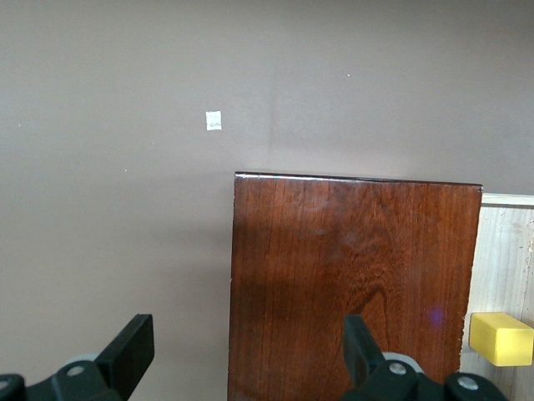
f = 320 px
The yellow block is the target. How far do I shift sideways and vertically to align?
=> 296 millimetres to the right, then 124 millimetres down.
remaining fingertip advance to the yellow block?
=> 226 millimetres.
